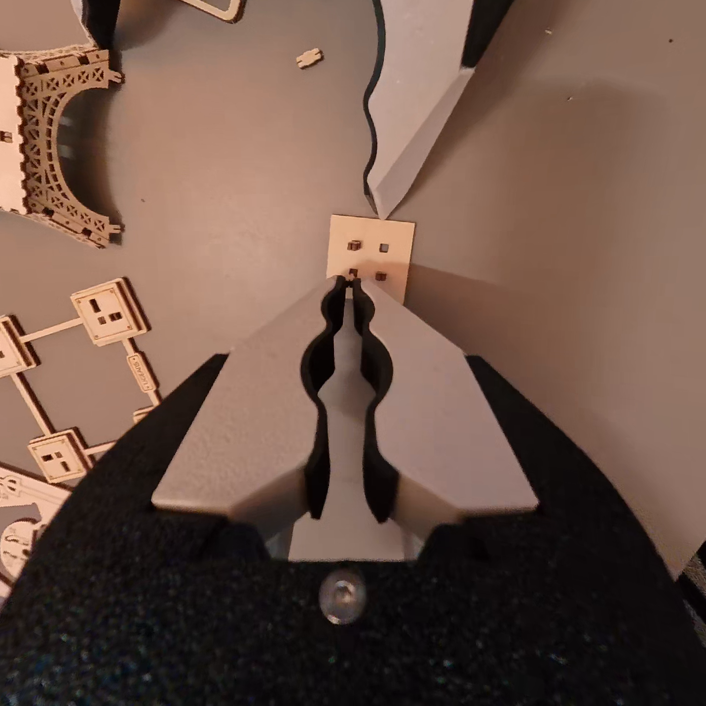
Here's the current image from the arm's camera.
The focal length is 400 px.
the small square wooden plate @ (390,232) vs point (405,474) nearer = point (405,474)
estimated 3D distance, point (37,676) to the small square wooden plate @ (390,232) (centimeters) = 14.1
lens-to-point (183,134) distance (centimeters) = 14.3
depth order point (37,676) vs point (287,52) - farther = point (287,52)
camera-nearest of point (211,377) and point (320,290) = point (211,377)
